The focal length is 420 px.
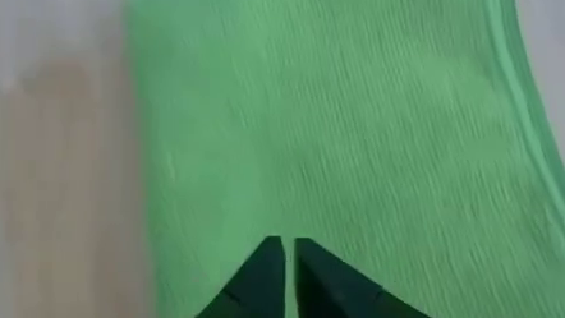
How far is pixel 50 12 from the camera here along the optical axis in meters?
0.20

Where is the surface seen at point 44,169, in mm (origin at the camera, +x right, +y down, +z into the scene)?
(-103, 4, 174)

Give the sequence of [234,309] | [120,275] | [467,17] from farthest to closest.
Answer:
[467,17], [120,275], [234,309]

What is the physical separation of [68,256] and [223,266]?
64mm

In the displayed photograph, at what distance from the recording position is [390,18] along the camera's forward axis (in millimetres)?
186

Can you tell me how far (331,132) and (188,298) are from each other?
8.7 centimetres

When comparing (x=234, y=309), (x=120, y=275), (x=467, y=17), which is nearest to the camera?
(x=234, y=309)

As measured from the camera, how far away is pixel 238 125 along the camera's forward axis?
17.5 cm

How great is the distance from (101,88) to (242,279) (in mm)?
140

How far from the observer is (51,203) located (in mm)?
169

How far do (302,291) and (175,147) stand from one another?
99 millimetres

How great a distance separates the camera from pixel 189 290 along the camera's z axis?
0.16 m

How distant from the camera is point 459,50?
0.18 metres

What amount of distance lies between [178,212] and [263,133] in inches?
1.88

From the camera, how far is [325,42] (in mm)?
184

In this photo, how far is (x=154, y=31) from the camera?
0.19m

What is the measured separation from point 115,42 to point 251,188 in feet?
0.31

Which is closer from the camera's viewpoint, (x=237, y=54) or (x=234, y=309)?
(x=234, y=309)

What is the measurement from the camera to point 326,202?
0.16 meters

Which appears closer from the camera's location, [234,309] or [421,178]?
[234,309]

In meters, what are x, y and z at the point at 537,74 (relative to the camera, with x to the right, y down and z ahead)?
(0.102, -0.034, 0.175)

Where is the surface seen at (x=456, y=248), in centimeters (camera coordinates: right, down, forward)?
(6.5, 3.3, 15.7)

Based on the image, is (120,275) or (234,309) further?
(120,275)
